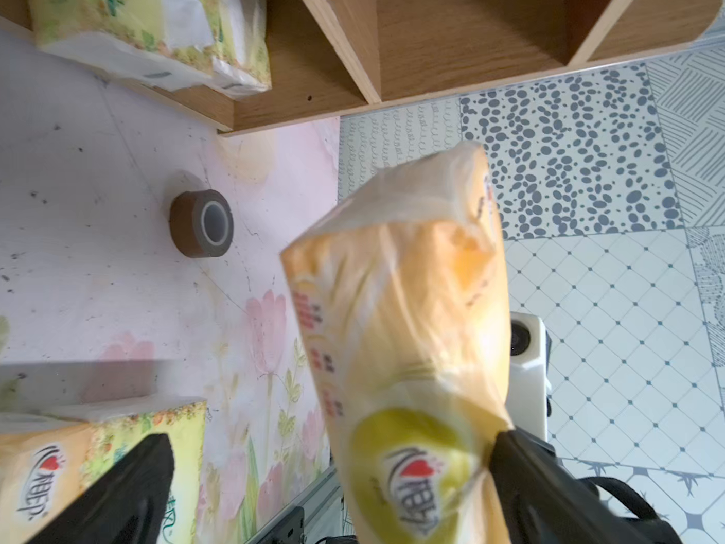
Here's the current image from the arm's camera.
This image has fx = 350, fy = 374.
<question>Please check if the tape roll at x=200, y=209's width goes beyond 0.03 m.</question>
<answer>Yes</answer>
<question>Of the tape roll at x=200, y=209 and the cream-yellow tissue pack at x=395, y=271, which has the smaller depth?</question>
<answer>It looks like the cream-yellow tissue pack is nearer.</answer>
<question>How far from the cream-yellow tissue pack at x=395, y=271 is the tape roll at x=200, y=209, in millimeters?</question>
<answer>Best guess: 259 mm.</answer>
